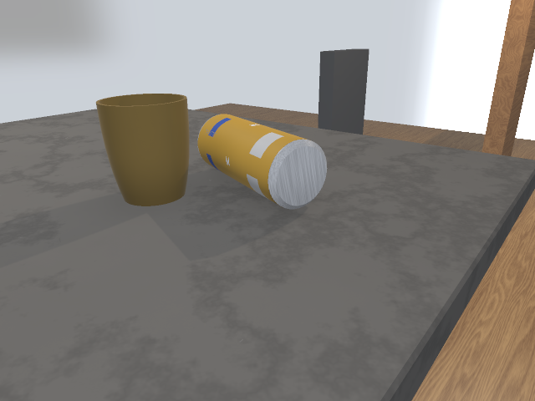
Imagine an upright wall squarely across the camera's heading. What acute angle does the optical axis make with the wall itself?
68 deg
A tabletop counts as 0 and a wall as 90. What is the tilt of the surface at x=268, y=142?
31 deg
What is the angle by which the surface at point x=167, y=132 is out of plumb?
2 deg
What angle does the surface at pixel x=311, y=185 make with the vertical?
0 deg
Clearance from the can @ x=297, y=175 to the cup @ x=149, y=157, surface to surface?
25mm
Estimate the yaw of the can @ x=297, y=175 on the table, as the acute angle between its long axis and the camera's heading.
32 deg
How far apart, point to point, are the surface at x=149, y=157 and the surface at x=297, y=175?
108mm
